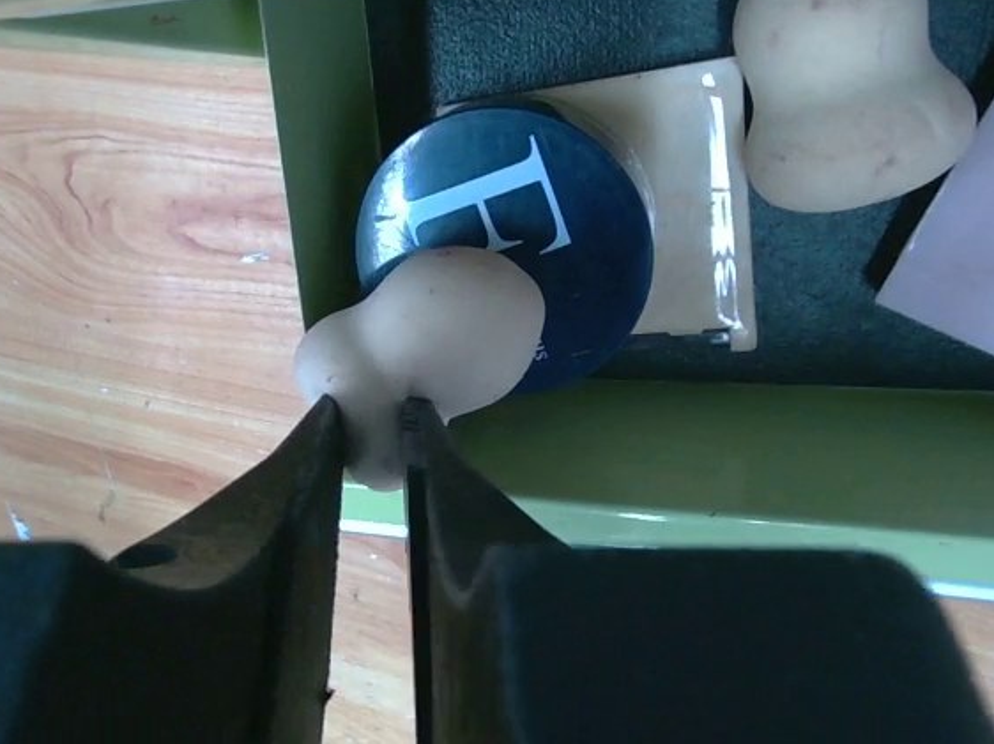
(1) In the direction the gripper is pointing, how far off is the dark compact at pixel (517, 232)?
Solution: 3.3 centimetres
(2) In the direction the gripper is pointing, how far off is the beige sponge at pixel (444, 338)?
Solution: 0.7 centimetres
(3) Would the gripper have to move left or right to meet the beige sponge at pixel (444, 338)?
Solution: right
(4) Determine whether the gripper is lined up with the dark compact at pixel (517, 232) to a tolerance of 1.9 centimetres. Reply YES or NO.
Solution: NO
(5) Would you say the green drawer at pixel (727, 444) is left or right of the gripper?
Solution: right
